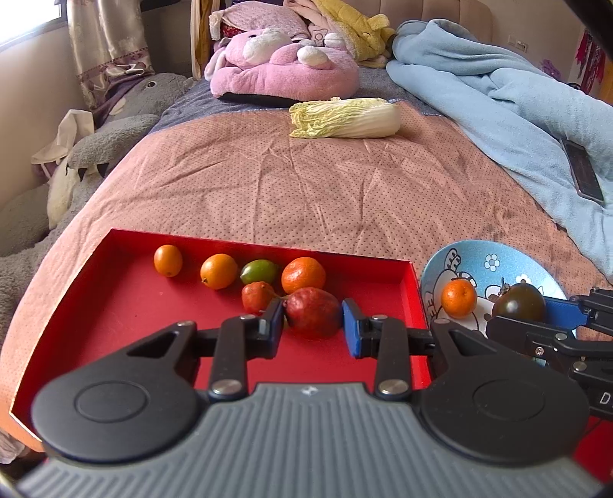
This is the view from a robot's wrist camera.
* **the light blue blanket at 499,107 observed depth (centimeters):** 46.0
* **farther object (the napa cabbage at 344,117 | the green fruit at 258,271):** napa cabbage
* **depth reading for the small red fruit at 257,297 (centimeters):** 23.2
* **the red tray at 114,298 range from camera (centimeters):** 23.6
